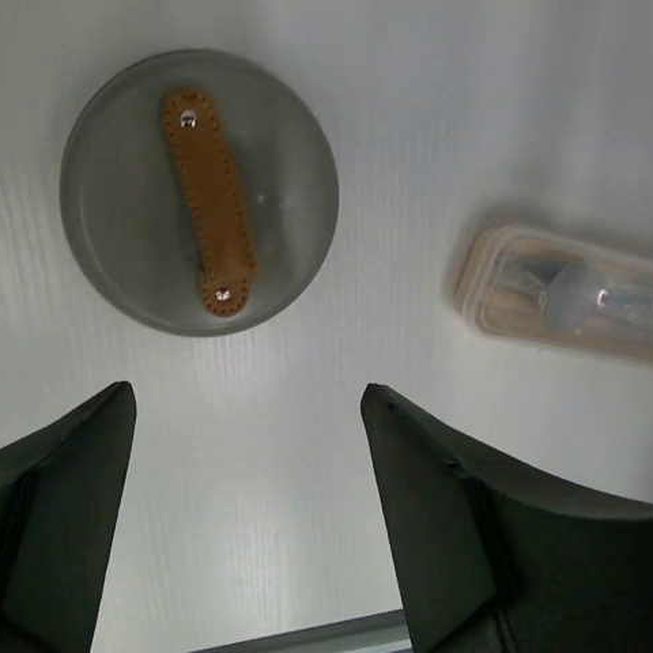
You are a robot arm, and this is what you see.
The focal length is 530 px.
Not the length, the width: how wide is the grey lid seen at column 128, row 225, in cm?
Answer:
Around 10.2 cm.
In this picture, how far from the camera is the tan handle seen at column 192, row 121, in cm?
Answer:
Around 18.1 cm.
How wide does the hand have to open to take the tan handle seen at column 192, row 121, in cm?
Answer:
Around 2.0 cm.
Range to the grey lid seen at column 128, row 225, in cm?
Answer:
Around 19.2 cm.
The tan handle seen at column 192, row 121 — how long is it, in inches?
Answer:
Around 3.2 in.
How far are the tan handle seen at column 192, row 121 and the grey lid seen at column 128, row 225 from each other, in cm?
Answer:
Around 4.3 cm.
